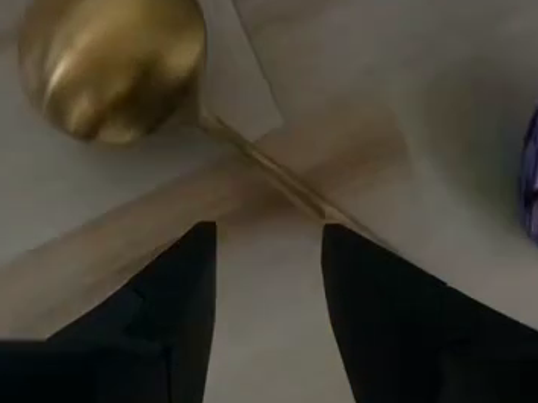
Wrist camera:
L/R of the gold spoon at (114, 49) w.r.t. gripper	left
